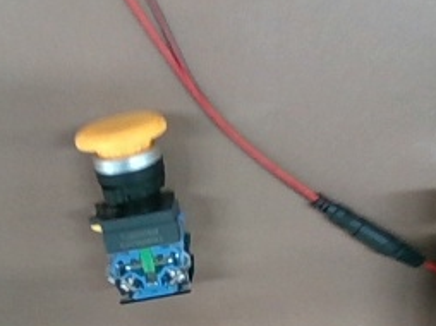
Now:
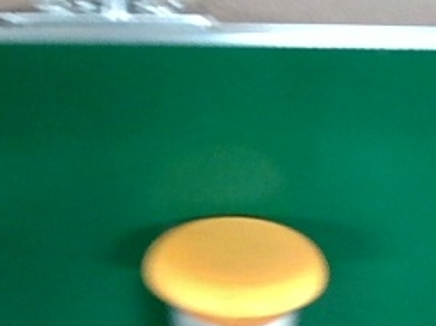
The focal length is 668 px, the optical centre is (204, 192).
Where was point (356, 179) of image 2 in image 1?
out of view
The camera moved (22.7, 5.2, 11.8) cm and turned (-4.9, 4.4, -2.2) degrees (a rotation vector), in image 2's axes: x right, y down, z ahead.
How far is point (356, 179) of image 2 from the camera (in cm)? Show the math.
Match in image 1: out of view, so can't triangulate
Depth ≈ 16.2 cm
